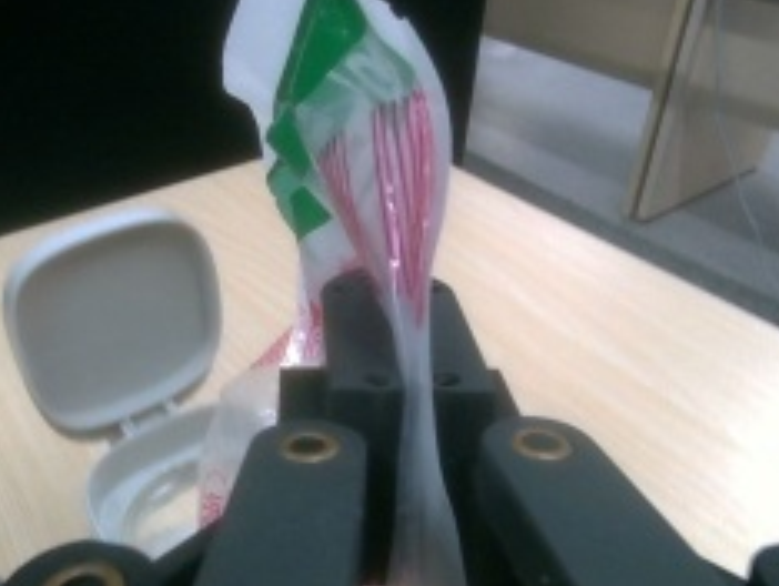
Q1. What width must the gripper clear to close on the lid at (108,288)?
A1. I'd put it at 7.3cm.

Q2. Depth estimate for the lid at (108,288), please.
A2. Roughly 24.4cm from the viewpoint.

